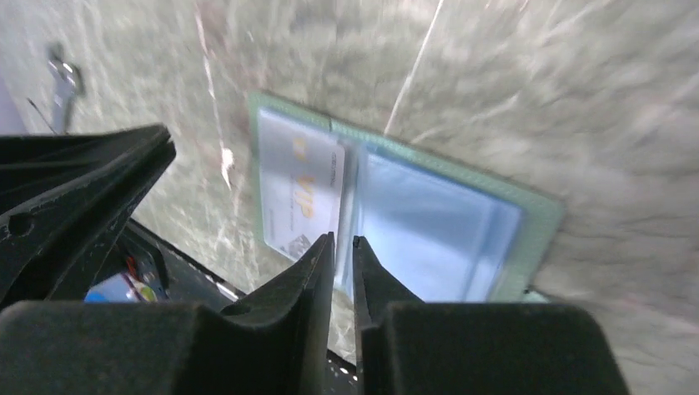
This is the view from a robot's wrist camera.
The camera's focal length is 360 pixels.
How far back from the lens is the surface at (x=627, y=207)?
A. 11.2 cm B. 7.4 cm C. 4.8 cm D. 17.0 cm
A
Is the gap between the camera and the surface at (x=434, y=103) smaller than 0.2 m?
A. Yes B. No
A
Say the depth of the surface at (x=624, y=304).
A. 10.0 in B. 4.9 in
B
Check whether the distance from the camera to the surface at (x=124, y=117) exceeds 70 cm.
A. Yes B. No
B
